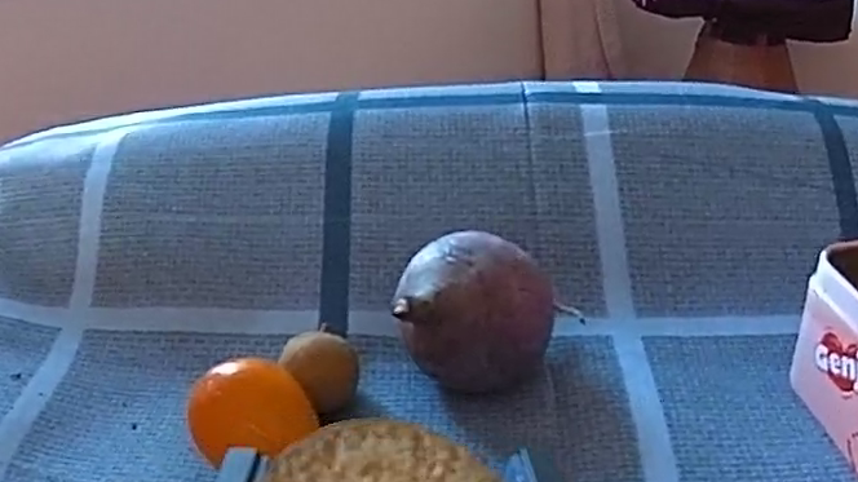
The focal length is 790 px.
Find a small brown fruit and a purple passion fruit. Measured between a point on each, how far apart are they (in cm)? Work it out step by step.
Small brown fruit: pixel (318, 368), depth ≈ 24.7 cm
Purple passion fruit: pixel (473, 310), depth ≈ 23.3 cm
Gap in the image plane ≈ 5.1 cm
Depth gap = 24.7 - 23.3 = 1.4 cm
Distance = sqrt(gap in the image plane^2 + depth gap^2) = sqrt(5.1^2 + 1.4^2) = 5.3 cm
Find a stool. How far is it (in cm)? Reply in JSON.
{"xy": [742, 16], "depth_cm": 170.7}
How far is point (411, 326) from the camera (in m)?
0.242
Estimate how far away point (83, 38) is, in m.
1.122
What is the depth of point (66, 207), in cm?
31.8
